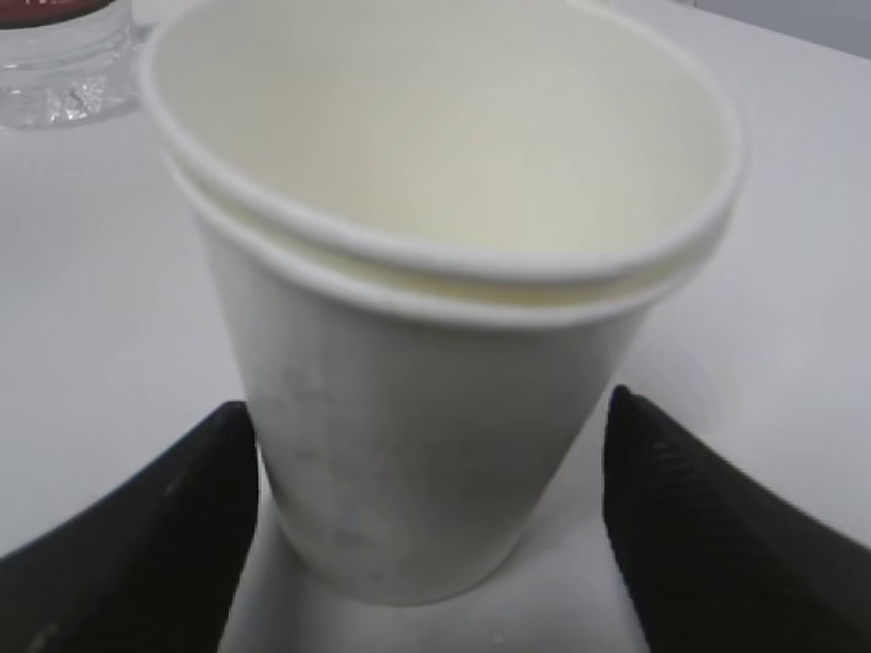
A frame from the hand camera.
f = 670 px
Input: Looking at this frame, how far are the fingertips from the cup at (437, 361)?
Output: 0.05 m
